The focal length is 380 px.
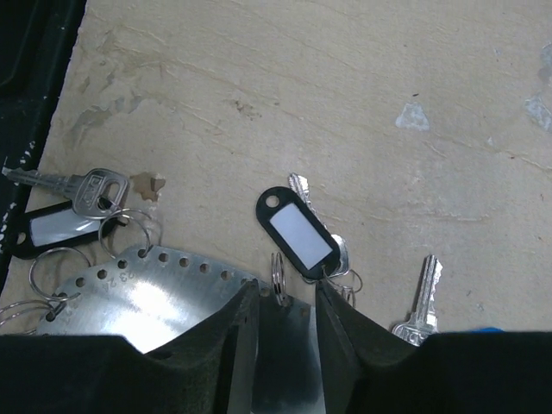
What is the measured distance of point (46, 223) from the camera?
17.3cm

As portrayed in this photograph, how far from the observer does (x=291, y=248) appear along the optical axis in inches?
6.70

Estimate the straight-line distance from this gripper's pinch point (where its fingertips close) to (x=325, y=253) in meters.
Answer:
0.029

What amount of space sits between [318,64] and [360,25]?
0.035 metres

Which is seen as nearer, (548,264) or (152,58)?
(548,264)

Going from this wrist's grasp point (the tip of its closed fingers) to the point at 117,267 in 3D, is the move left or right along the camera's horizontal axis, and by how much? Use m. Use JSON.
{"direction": "left", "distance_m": 0.075}

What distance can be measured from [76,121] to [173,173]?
0.185 ft

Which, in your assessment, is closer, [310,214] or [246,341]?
[246,341]

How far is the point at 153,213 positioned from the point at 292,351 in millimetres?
89

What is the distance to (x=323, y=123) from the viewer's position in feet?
0.622

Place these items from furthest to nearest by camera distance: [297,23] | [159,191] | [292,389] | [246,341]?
1. [297,23]
2. [159,191]
3. [292,389]
4. [246,341]

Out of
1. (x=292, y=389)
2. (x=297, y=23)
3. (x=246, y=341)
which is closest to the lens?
(x=246, y=341)

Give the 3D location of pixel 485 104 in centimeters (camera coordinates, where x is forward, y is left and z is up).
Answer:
(19.4, -11.1, 5.4)

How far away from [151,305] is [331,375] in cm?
9.8

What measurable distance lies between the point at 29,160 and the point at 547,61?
27.4 cm

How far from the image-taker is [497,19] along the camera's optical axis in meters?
0.207

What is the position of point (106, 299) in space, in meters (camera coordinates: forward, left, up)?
(0.166, 0.074, -0.041)

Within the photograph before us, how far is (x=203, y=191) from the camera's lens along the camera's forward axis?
0.180 meters

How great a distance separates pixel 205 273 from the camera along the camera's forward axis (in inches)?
6.62

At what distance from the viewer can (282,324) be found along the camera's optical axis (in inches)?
6.43

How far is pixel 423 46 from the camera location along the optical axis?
0.663ft

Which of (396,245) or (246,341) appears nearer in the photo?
(246,341)

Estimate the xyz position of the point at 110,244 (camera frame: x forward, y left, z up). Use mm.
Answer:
(173, 75, -17)

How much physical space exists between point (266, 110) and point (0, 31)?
0.136 meters

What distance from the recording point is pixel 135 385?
0.121 ft

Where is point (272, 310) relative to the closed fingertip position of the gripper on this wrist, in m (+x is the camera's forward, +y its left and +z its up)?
(0.017, 0.006, -0.017)

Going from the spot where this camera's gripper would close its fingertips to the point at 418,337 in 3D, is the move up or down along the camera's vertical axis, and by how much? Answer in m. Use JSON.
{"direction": "down", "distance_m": 0.030}
